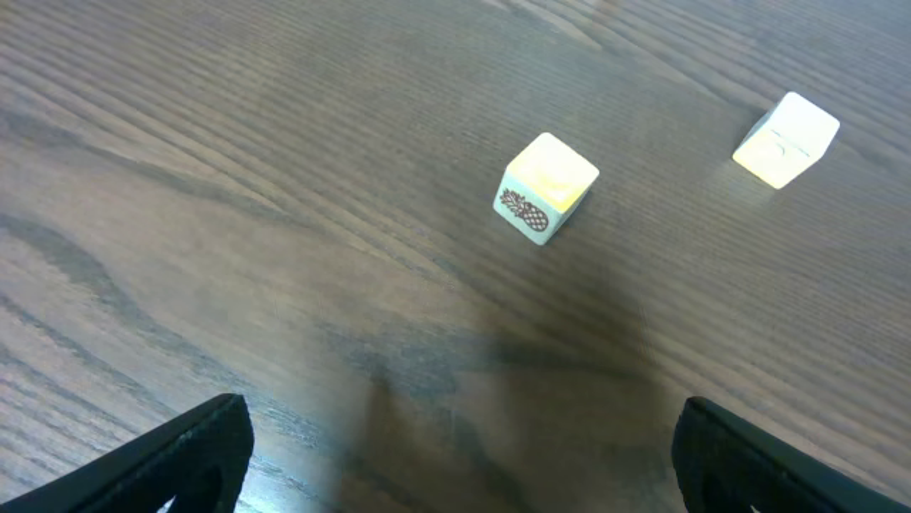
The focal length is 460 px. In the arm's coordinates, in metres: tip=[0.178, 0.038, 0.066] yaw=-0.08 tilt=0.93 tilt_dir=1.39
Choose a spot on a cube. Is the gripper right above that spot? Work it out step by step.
Cube: at (548, 178)
Going straight down, the gripper lands at: (424, 449)
Offset right in the image ≈ 0.042 m
Offset up in the image ≈ 0.098 m
Image right, in the arm's axes = (cos(yaw), sin(yaw)) = (cos(-0.08), sin(-0.08)) = (0.997, -0.080)
Image up, in the arm's axes = (-sin(yaw), cos(yaw)) = (0.080, 0.997)
Move = offset right × image right + offset up × image up = 0.042 × (0.997, -0.080) + 0.098 × (0.080, 0.997) = (0.050, 0.094) m
New position = tip + move = (0.178, 0.038) + (0.050, 0.094) = (0.228, 0.132) m
Distance to move = √(0.050² + 0.094²) = 0.106 m
Lined up (within 0.02 m)? 0.106 ≥ 0.02, so no
